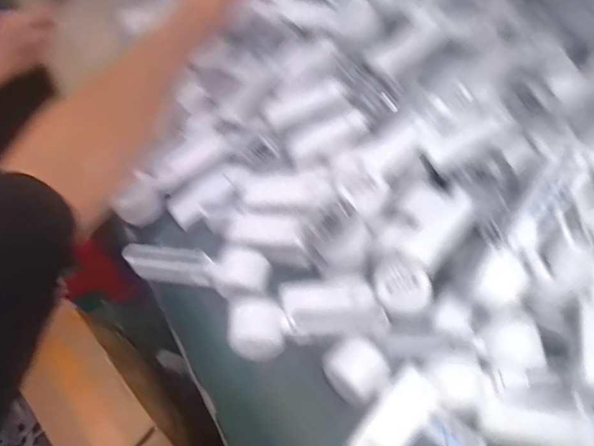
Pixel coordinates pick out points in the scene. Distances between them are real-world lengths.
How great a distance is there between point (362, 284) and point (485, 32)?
36.4 centimetres

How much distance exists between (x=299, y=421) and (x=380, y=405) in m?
0.17

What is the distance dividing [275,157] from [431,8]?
0.28 meters

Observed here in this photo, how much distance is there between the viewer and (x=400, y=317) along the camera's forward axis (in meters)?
0.52

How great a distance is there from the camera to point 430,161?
0.59 meters

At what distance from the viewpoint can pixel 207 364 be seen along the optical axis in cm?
57.4

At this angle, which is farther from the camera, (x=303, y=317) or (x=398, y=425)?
(x=303, y=317)

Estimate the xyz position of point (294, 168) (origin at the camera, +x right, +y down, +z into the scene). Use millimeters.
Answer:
(-4, -65, 604)

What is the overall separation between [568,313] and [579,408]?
8.9 centimetres

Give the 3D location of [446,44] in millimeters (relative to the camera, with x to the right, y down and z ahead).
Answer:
(187, -222, 639)

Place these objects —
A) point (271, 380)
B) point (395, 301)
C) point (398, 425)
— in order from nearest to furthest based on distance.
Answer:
point (398, 425), point (395, 301), point (271, 380)

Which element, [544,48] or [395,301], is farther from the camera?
[544,48]

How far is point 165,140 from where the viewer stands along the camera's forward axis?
2.081ft

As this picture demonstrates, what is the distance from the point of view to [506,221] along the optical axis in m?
0.48

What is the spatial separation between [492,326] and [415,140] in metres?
0.23

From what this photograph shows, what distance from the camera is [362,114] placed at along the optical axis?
62.2 centimetres

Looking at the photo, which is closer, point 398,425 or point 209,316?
point 398,425

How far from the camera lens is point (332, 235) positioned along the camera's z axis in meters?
0.51

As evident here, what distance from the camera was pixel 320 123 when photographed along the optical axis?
63.7 cm

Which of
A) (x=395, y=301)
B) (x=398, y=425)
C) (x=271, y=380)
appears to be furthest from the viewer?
(x=271, y=380)

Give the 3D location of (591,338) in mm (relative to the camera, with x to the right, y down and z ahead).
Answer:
(280, 110, 470)

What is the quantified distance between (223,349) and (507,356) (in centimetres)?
31.0

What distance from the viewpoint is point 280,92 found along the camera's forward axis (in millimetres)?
640
